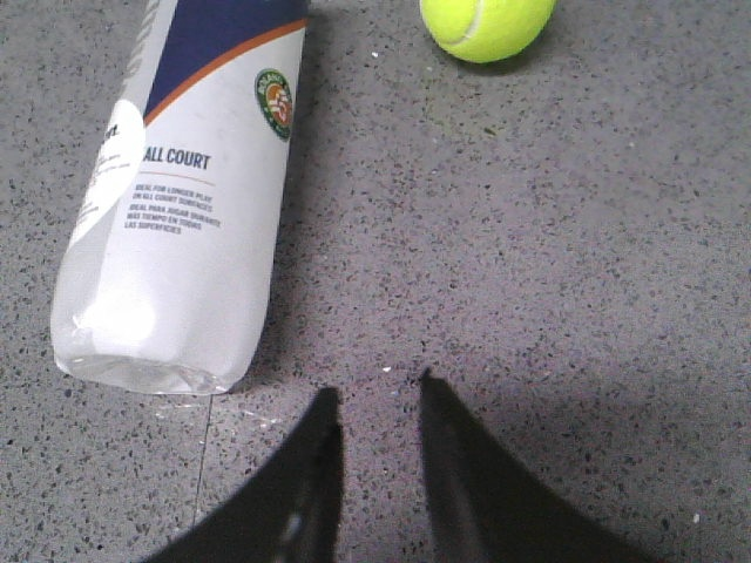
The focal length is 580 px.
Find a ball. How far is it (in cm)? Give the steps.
Pixel: (488, 27)
Edge pixels: (428, 32), (541, 32)
Size in pixels = 541 - 428 = 113 px
Physical size ~ 5.6 cm
Distance from the camera = focal length * physical size / size in pixels = 580 * 5.6 / 113 = 28.7 cm
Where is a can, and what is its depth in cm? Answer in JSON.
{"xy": [188, 199], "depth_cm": 20.3}
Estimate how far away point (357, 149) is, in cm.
29.6
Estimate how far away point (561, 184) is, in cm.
28.0
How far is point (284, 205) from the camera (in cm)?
28.3
